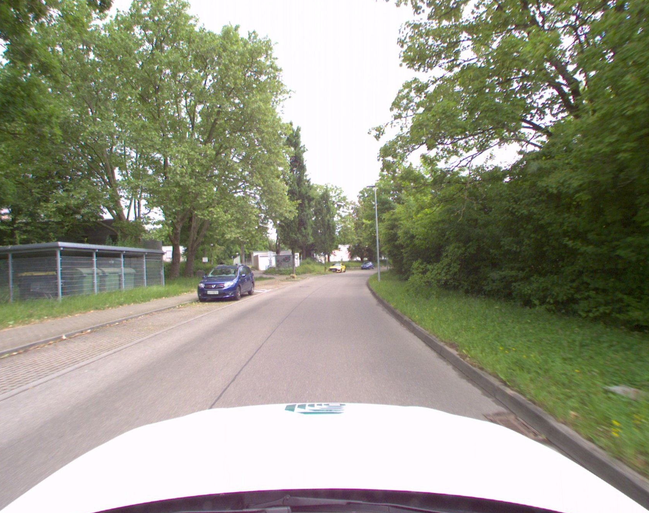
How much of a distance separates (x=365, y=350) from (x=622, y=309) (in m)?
4.57

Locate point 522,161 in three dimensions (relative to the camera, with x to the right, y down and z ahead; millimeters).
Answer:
(4038, -1912, 7840)

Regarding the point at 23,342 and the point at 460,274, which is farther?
the point at 460,274

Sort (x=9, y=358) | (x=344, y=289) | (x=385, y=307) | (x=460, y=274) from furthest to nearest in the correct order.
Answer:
(x=344, y=289)
(x=460, y=274)
(x=385, y=307)
(x=9, y=358)

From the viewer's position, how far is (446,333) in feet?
22.4

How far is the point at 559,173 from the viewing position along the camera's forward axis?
740 centimetres

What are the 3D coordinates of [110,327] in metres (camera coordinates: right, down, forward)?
(-5.56, 1.83, 9.41)

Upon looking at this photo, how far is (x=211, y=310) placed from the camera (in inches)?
485

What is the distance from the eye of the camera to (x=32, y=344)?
7178 mm

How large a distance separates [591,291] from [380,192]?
1340 inches

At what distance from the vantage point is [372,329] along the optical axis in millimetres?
8836

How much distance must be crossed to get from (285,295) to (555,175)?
43.0ft

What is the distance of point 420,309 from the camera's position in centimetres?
952

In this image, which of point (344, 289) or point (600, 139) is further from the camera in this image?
point (344, 289)

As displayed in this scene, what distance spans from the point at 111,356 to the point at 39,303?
955cm

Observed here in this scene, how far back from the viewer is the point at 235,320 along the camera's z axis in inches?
406

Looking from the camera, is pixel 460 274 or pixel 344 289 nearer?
pixel 460 274

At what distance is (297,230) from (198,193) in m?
12.8

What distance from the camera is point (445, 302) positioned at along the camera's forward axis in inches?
400

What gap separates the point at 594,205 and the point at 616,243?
888mm

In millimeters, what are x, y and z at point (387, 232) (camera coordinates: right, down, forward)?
(4320, -1666, 26387)

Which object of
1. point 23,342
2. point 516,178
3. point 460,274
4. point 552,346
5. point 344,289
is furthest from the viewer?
point 344,289

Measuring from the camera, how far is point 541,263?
32.1 feet
